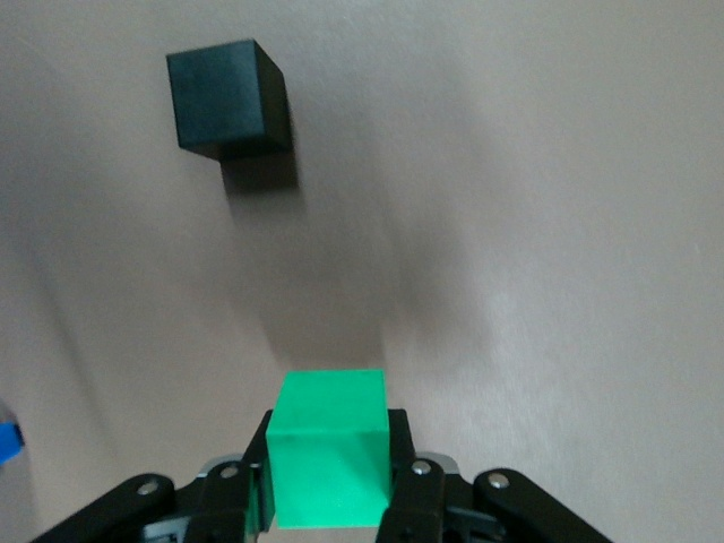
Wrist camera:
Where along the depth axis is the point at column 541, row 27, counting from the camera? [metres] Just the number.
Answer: 0.175
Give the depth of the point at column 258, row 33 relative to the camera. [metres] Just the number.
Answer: 0.189
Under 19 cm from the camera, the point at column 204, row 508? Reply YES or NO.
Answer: YES.
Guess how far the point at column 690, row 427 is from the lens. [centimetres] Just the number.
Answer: 18.4
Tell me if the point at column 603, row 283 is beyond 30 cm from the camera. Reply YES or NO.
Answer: NO.
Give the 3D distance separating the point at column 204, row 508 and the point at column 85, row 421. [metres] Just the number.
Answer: 0.163
